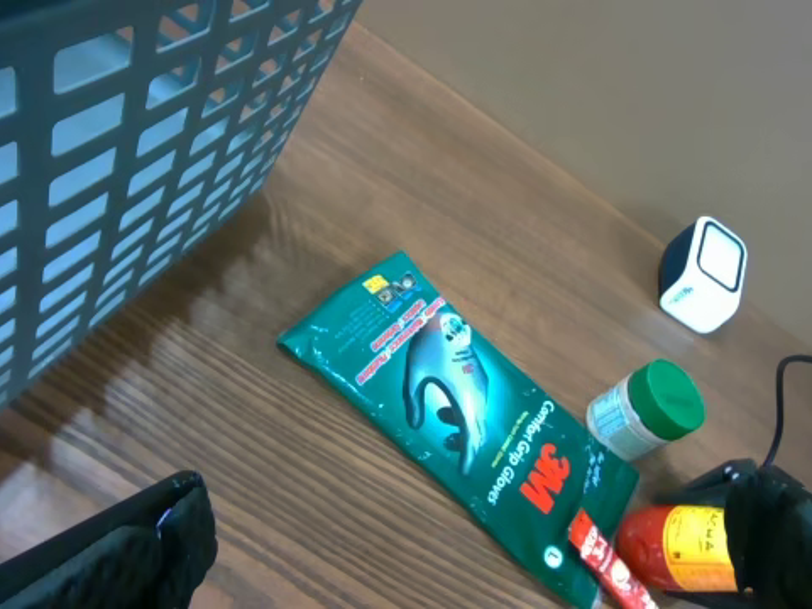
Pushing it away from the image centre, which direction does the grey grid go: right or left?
Left
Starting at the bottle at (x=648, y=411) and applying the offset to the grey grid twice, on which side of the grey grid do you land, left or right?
Left
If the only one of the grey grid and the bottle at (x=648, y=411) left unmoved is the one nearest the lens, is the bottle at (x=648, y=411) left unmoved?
No
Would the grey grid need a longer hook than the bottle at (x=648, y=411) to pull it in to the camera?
No
